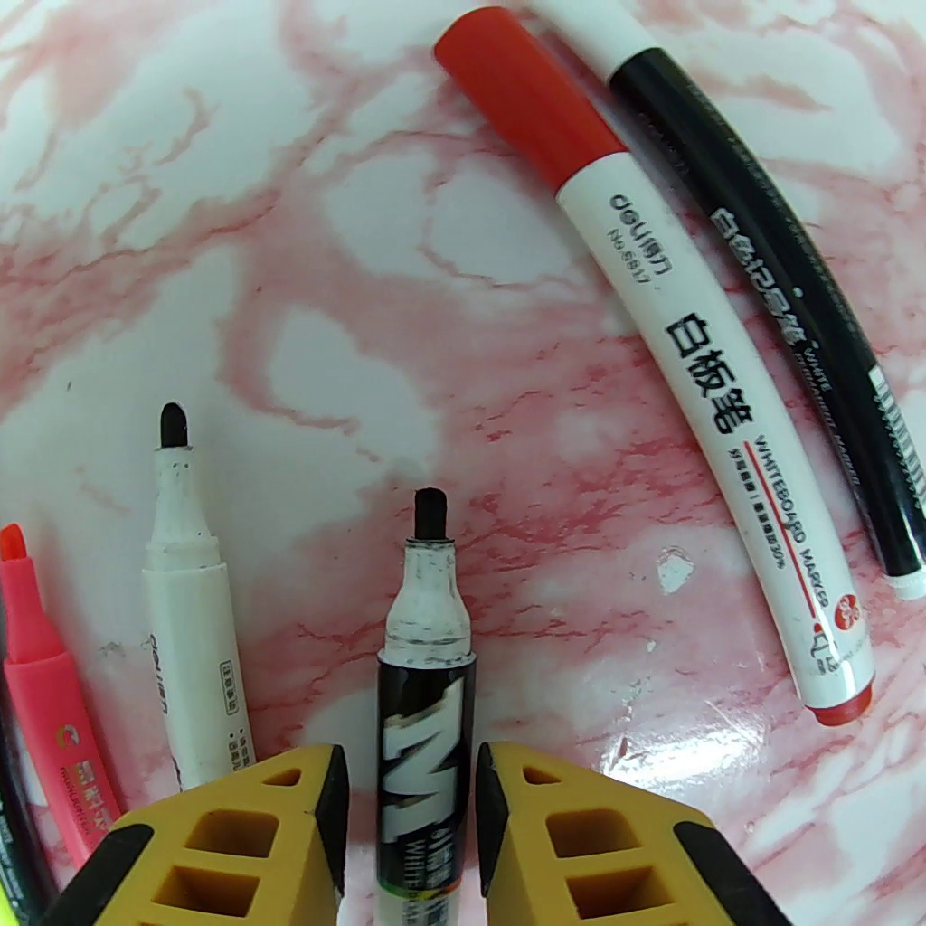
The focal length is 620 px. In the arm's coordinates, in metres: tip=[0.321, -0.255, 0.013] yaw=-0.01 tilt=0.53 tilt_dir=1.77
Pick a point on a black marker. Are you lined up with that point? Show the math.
Black marker: pixel (423, 660)
Spot straight below the gripper: (376, 747)
Gap right in the image ≈ 0.008 m
Gap up in the image ≈ 0.017 m
Image right, in the arm's axes = (cos(yaw), sin(yaw)) = (cos(-0.01), sin(-0.01)) = (1.000, -0.010)
Image up, in the arm's axes = (-sin(yaw), cos(yaw)) = (0.010, 1.000)
Move = gap right · image right + gap up · image up = 0.008 · (1.000, -0.010) + 0.017 · (0.010, 1.000) = (0.008, 0.017) m
Goal = tip + move = (0.321, -0.255) + (0.008, 0.017) = (0.329, -0.238) m
Distance to move = √(0.008² + 0.017²) = 0.019 m
Lined up (within 0.02 m)? 0.019 < 0.02, so yes
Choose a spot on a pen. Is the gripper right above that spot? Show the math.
Pen: pixel (38, 666)
Spot straight below the gripper: (376, 747)
Gap right in the image ≈ -0.064 m
Gap up in the image ≈ 0.008 m
Image right, in the arm's axes = (cos(yaw), sin(yaw)) = (cos(-0.01), sin(-0.01)) = (1.000, -0.010)
Image up, in the arm's axes = (-sin(yaw), cos(yaw)) = (0.010, 1.000)
Move = gap right · image right + gap up · image up = -0.064 · (1.000, -0.010) + 0.008 · (0.010, 1.000) = (-0.064, 0.009) m
Goal = tip + move = (0.321, -0.255) + (-0.064, 0.009) = (0.257, -0.246) m
Distance to move = √((-0.064)² + 0.009²) = 0.065 m
Lined up (within 0.02 m)? 0.065 ≥ 0.02, so no
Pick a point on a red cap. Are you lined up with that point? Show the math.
Red cap: pixel (500, 65)
Spot straight below the gripper: (376, 747)
Gap right in the image ≈ 0.022 m
Gap up in the image ≈ 0.113 m
Image right, in the arm's axes = (cos(yaw), sin(yaw)) = (cos(-0.01), sin(-0.01)) = (1.000, -0.010)
Image up, in the arm's axes = (-sin(yaw), cos(yaw)) = (0.010, 1.000)
Move = gap right · image right + gap up · image up = 0.022 · (1.000, -0.010) + 0.113 · (0.010, 1.000) = (0.023, 0.113) m
Goal = tip + move = (0.321, -0.255) + (0.023, 0.113) = (0.344, -0.142) m
Distance to move = √(0.023² + 0.113²) = 0.115 m
Lined up (within 0.02 m)? 0.115 ≥ 0.02, so no
